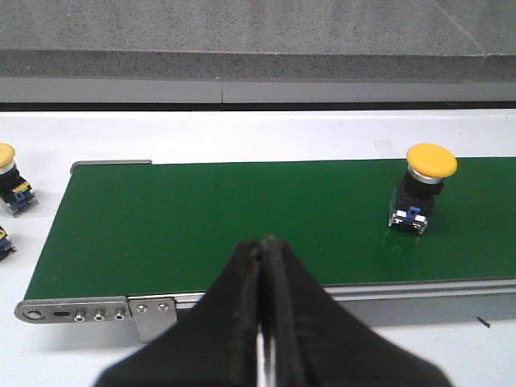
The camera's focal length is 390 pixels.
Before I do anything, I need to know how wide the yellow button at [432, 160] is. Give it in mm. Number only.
38
